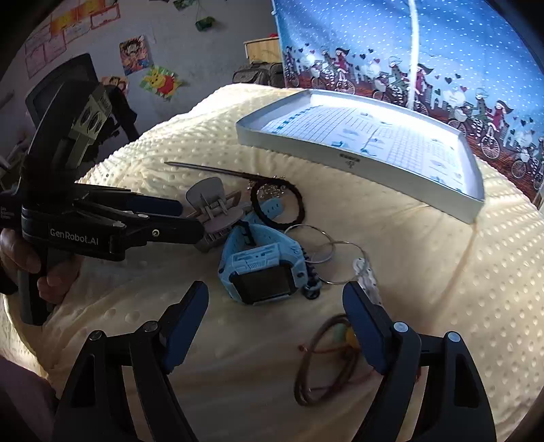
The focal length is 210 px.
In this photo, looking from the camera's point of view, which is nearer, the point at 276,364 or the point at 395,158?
the point at 276,364

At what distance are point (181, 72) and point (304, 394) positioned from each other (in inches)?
92.62

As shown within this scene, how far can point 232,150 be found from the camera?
28.0cm

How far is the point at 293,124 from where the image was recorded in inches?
12.74

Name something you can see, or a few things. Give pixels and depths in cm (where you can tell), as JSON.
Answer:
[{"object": "brown cord bracelet", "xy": [326, 360]}, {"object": "clip", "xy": [214, 204], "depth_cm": 16.6}, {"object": "black hair tie", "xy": [277, 204]}, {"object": "light blue watch", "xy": [265, 269], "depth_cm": 12.0}]

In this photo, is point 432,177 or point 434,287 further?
point 432,177

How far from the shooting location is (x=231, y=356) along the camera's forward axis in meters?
0.114

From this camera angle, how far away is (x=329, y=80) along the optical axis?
2.744 ft

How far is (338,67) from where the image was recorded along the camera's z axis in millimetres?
743

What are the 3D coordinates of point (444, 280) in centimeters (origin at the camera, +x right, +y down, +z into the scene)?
(14.5, 4.3, 13.0)

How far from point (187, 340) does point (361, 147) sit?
11.70 inches

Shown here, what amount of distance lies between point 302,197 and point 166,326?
17.3cm

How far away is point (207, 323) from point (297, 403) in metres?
0.080

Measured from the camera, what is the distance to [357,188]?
20.8 centimetres

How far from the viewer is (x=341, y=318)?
0.126 metres

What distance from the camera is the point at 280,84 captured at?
1.126 metres

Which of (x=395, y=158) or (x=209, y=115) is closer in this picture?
(x=395, y=158)

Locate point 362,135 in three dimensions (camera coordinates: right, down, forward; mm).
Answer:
(141, -150, 286)
